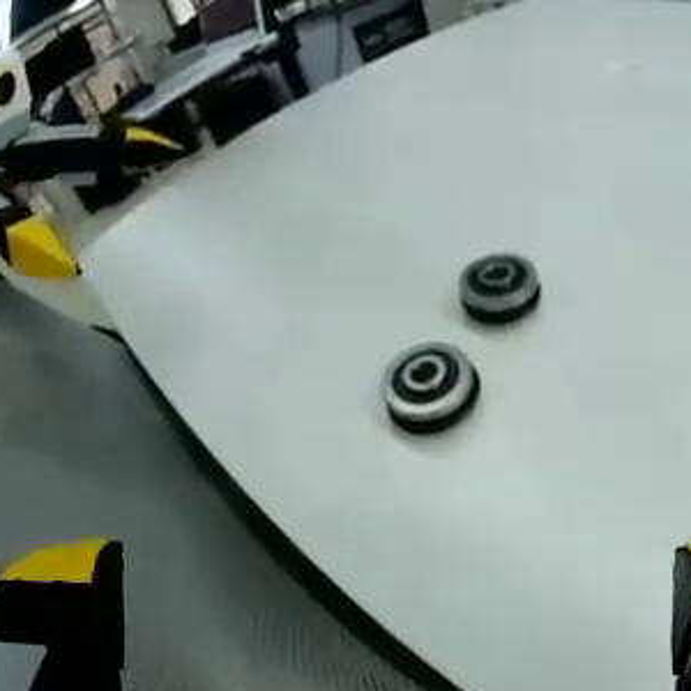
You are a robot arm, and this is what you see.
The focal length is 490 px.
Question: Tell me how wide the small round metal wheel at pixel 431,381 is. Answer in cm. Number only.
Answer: 4.2

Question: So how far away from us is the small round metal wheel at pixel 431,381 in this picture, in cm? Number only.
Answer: 21.4

